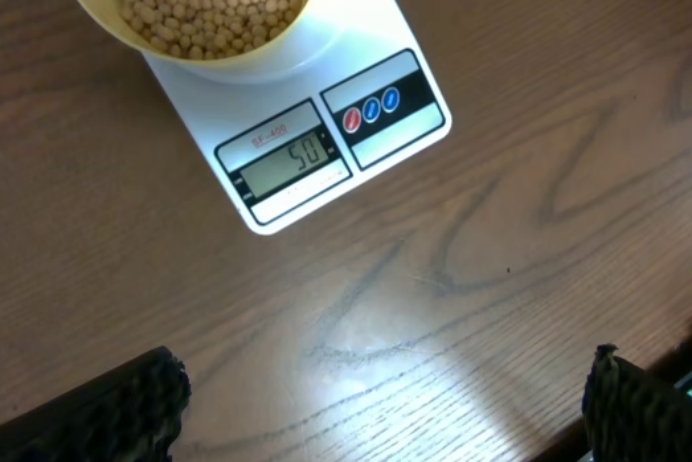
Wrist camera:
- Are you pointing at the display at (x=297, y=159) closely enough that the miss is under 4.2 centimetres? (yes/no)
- No
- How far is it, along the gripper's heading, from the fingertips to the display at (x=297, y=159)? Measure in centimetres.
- Approx. 19.0 centimetres.
